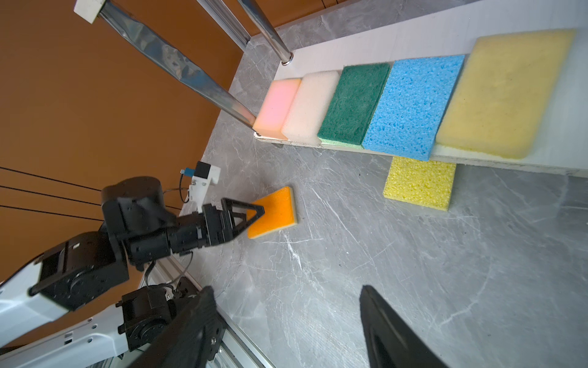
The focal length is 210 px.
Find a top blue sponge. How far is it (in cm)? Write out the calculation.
Pixel: (405, 123)
Opposite edges: (394, 154), (428, 57)
Apparent size = √((428 − 394)² + (154 − 57)²) = 103 px
Actual size ≈ 12.2 cm
Depth = focal length × actual size / apparent size = 210 × 12.2 / 103 = 24.9 cm
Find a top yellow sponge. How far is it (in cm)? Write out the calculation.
Pixel: (499, 102)
Opposite edges: (480, 151), (526, 32)
Apparent size = √((526 − 480)² + (151 − 32)²) = 128 px
Actual size ≈ 11.8 cm
Depth = focal length × actual size / apparent size = 210 × 11.8 / 128 = 19.4 cm
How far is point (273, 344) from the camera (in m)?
0.35
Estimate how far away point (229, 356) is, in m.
0.39
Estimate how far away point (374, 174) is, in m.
0.33
